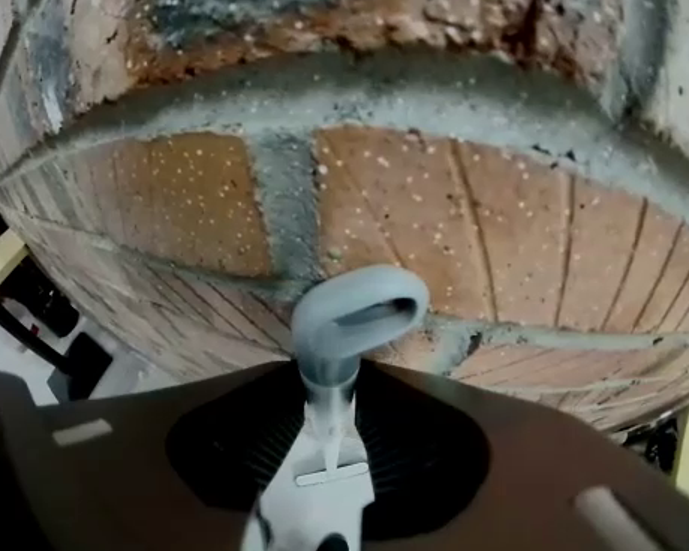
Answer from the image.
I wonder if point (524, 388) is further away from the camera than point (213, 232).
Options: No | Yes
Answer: Yes
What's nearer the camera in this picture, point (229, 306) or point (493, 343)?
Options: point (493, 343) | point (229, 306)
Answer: point (493, 343)
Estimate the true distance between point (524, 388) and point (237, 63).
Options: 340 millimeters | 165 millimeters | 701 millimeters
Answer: 165 millimeters
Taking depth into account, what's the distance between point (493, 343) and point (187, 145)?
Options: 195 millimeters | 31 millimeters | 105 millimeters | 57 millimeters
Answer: 105 millimeters
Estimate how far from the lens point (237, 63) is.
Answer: 26 millimeters
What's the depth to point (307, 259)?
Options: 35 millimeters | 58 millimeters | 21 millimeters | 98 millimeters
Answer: 58 millimeters
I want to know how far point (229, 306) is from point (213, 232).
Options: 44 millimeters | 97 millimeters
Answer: 44 millimeters
